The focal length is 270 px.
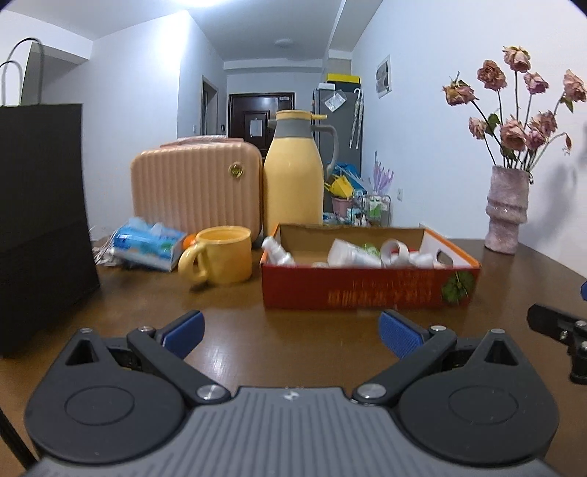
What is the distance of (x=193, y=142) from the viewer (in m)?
0.599

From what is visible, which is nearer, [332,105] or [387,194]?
[387,194]

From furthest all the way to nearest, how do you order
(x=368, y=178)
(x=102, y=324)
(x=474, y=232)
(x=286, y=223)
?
(x=368, y=178), (x=474, y=232), (x=286, y=223), (x=102, y=324)

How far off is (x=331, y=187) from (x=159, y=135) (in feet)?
6.219

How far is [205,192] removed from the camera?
553mm

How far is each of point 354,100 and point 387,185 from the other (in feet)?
4.282

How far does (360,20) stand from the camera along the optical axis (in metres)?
2.149

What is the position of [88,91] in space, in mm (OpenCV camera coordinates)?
(-2421, -1812, 2181)

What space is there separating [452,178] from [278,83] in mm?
3968

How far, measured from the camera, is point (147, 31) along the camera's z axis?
2.025 m

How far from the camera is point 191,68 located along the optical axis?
2.551 meters

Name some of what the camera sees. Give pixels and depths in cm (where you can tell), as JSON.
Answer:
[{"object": "black paper bag", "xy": [40, 220]}, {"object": "blue tissue pack", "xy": [147, 248], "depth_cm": 46.2}, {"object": "pink vase", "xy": [506, 209], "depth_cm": 56.1}, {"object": "yellow thermos jug", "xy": [294, 173], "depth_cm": 55.9}, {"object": "tape roll", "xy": [394, 251]}, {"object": "peach ribbed case", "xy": [196, 184], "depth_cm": 54.7}]

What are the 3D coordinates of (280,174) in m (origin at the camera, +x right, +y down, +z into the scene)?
(-0.026, -0.146, 0.561)

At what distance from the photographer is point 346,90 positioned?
2.809 metres

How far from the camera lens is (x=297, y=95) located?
423.1cm

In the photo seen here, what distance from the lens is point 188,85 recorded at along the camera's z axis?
2531 mm

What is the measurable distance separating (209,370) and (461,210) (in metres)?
1.303

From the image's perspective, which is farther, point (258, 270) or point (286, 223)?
point (286, 223)
